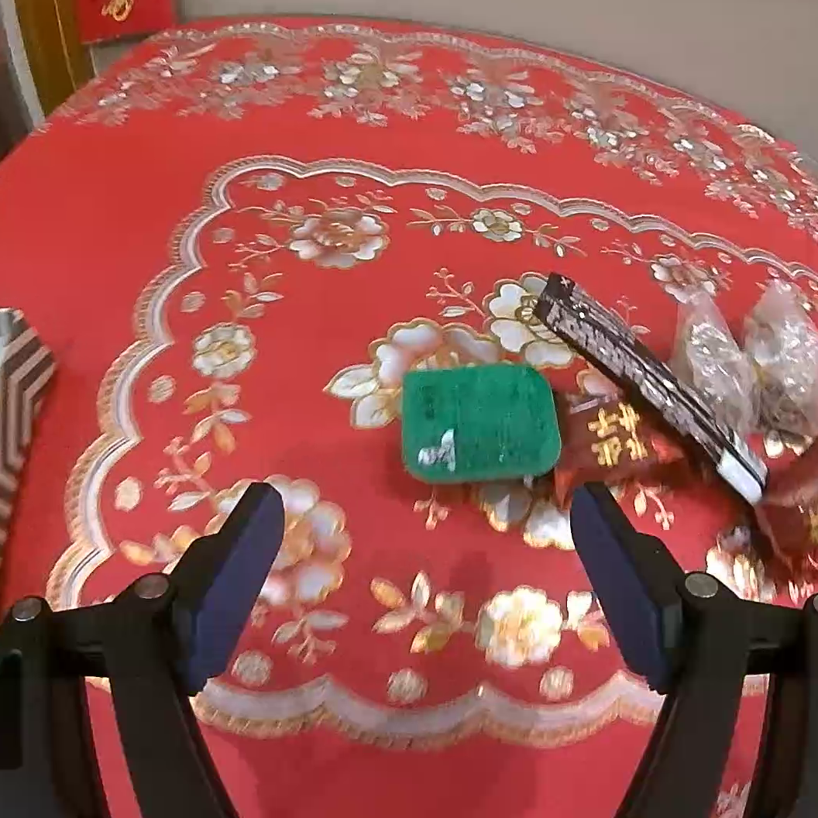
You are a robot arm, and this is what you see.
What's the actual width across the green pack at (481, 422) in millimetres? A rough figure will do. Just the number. 53
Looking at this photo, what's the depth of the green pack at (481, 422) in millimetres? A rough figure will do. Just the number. 161
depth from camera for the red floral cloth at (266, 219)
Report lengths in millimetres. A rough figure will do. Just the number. 230
